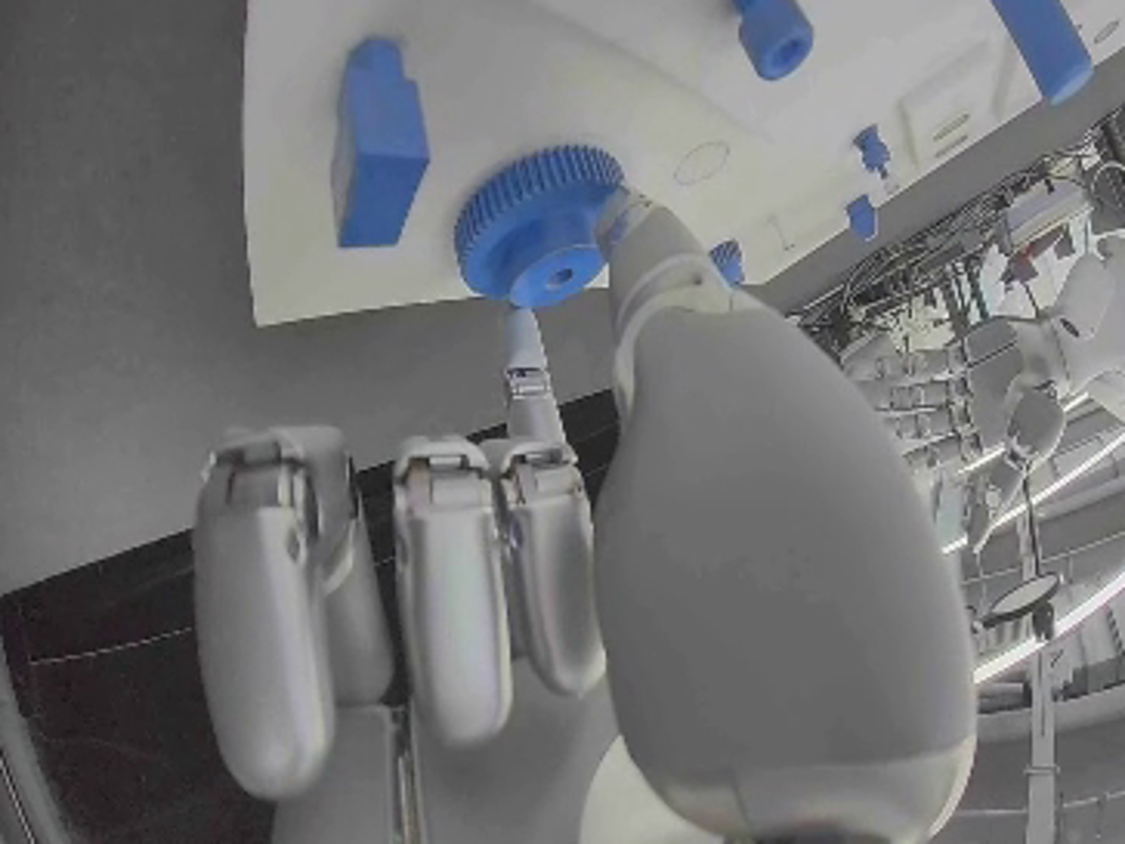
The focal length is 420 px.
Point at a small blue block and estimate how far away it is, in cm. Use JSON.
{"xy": [378, 137], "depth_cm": 5.4}
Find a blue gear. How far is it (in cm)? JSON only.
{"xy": [542, 224], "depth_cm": 11.6}
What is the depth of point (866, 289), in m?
0.702
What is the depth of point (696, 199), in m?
0.177
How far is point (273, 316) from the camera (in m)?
0.107
